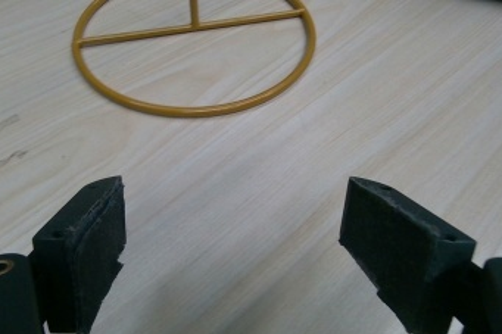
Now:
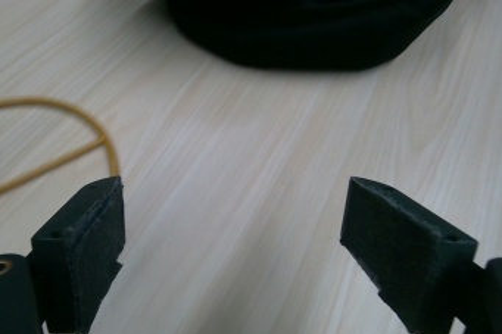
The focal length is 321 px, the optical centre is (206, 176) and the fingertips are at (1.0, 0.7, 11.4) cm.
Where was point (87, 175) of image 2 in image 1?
[282, 37]
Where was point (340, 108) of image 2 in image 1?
out of view
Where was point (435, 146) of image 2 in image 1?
out of view
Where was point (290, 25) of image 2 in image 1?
out of view
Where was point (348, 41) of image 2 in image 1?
out of view
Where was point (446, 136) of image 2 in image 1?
out of view
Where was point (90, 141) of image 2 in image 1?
[289, 11]
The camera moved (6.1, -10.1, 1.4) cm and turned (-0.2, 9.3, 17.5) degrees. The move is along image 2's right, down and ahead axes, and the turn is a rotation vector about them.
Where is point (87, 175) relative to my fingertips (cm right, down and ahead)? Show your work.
In image 1: (282, 37)
Lens distortion: small
Corrected for the turn = (282, 37) rotated by (0.2, -9.3, -17.5) degrees = (185, 29)
Disparity in y = 29 - 175 = -146 px
Pixels from centre = 29 - 176 = -147 px
Depth = (focal length × move down - pixels from centre × move ahead) / disparity = (321 × (-10.1) - (-147) × 1.4) / (-146) = (-3242.1 - (-205.8)) / (-146) = -3036.3 / (-146) = 20.8 cm
Right of the camera = (x - centre x) × depth / focal length = (87 - 206) × 20.8 / 321 = -7.7 cm
Down from the camera = (y - centre y) × depth / focal length = (175 - 176) × 20.8 / 321 = -0.1 cm
From the fingertips = (right, down, depth) - fingertips = (-7.7, -0.1, 20.8) - (1.0, 0.7, 11.4) = (-8.7, -0.8, 9.4) cm
Is that point where the fingertips would close? no
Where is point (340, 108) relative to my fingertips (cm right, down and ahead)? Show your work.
In image 1: out of view, so can't triangulate
Estimated depth ≈ 22.2 cm
Right of the camera ≈ 9.4 cm
Down from the camera ≈ -4.8 cm
From the fingertips = (right, down, depth) - fingertips = (9.4, -4.8, 22.2) - (1.0, 0.7, 11.4) = (8.4, -5.5, 10.8) cm
Is that point where the fingertips would close? no
